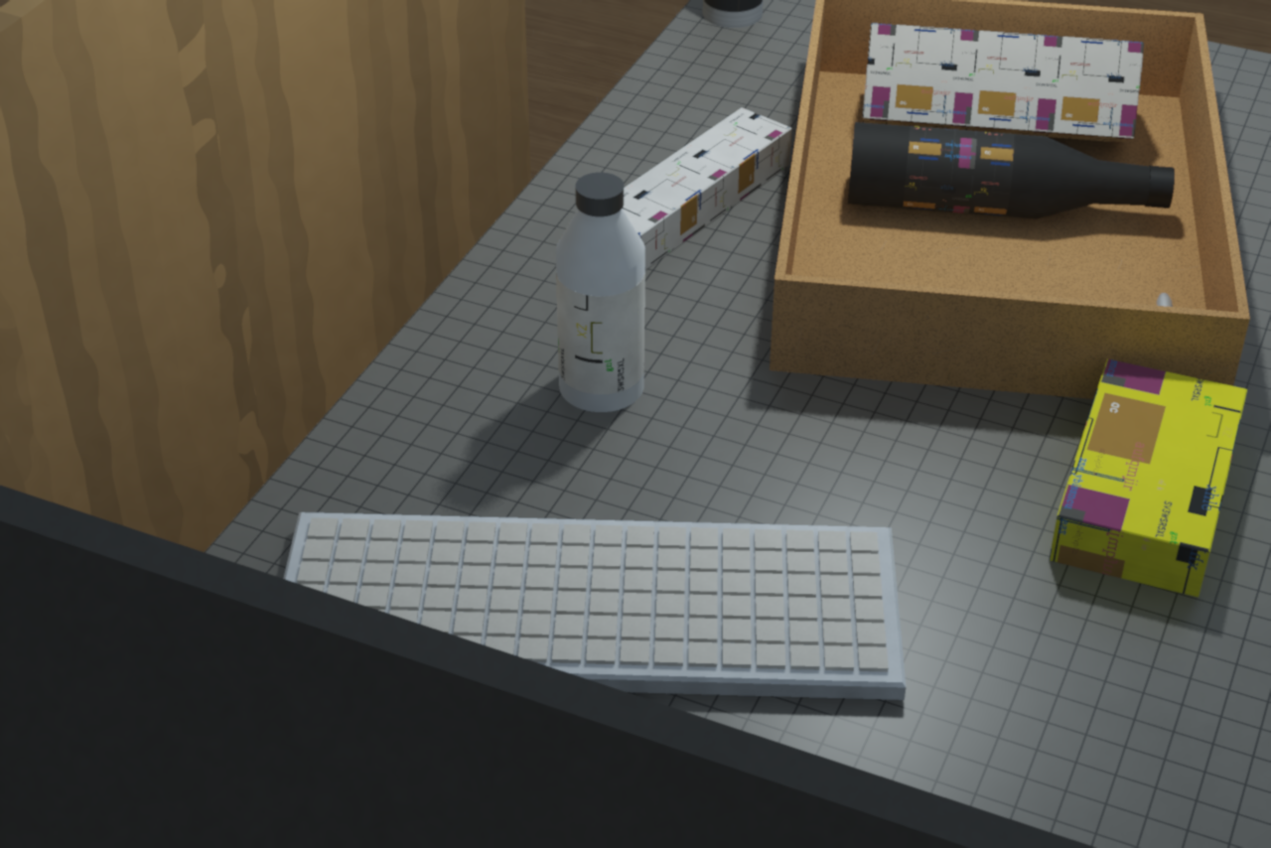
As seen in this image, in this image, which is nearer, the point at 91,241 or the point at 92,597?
the point at 92,597

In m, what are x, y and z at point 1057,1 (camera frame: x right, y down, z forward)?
(0.696, -0.698, 3.360)

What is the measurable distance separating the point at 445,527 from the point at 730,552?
17.1 centimetres

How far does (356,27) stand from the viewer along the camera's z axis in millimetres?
1689

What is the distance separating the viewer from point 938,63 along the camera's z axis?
4.996 feet

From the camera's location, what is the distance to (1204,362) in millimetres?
1308

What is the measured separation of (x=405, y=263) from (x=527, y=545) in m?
0.734

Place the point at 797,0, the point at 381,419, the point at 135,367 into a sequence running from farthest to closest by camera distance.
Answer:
1. the point at 797,0
2. the point at 135,367
3. the point at 381,419

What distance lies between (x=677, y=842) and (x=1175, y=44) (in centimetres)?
96.9

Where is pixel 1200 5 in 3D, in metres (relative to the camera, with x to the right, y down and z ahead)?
(0.929, -0.689, 3.351)

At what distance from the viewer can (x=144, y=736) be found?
38.73 inches

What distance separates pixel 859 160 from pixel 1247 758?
547 mm

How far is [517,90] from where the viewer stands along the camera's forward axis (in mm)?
2025

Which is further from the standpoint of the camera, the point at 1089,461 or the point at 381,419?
the point at 381,419

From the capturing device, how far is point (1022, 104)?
4.982ft

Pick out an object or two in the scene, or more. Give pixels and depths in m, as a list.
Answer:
- bottle (992, 174): 1.457 m

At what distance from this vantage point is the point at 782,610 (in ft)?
3.818

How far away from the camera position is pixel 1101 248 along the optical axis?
4.810ft
